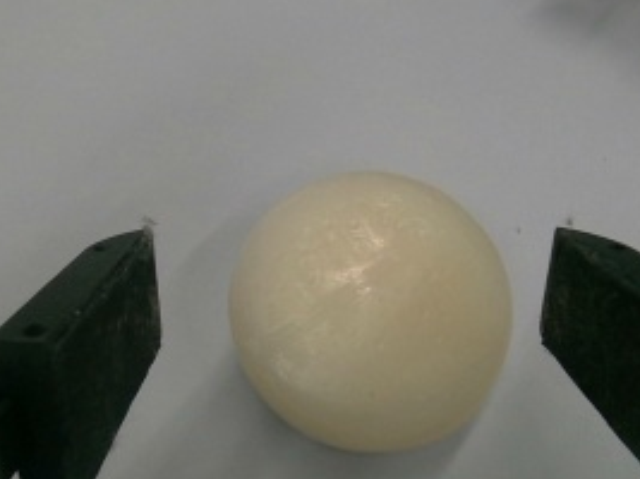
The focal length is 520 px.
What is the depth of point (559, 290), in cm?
9.2
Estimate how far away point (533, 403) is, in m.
0.139
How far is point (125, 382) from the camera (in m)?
0.084
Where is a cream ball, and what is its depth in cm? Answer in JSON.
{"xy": [370, 307], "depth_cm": 11.5}
